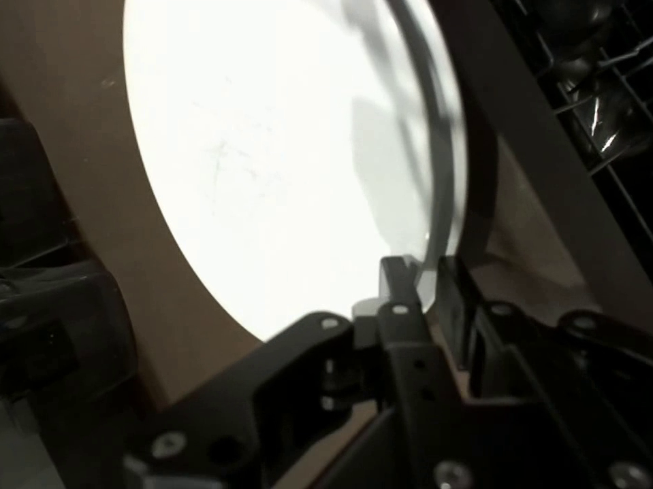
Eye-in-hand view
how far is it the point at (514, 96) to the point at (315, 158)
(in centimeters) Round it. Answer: 8 centimeters or so.
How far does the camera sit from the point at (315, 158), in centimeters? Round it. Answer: 20 centimeters.
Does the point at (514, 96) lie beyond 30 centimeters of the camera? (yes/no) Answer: No
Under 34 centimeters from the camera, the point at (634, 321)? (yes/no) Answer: Yes
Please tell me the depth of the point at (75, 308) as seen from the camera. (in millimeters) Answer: Close to 506 millimeters.
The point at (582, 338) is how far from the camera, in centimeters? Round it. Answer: Close to 12 centimeters.
